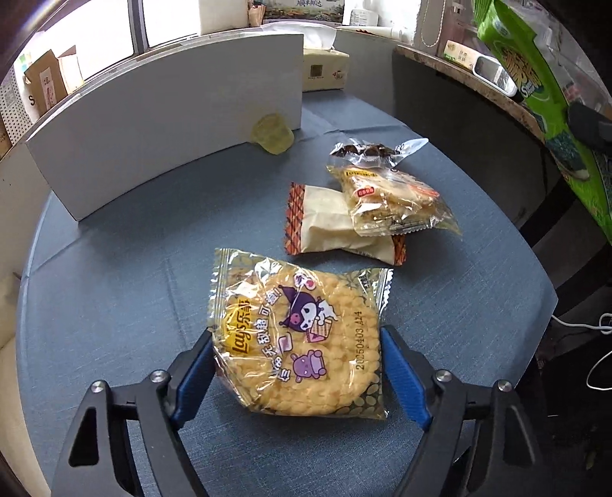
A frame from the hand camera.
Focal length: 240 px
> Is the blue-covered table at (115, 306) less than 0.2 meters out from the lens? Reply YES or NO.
YES
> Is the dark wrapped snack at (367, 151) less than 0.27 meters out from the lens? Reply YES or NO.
YES
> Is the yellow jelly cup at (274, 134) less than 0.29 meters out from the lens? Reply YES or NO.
YES
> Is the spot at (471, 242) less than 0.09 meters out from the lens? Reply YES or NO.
NO
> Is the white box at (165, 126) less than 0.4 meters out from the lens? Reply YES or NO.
YES
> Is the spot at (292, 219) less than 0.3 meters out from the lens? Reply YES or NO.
YES
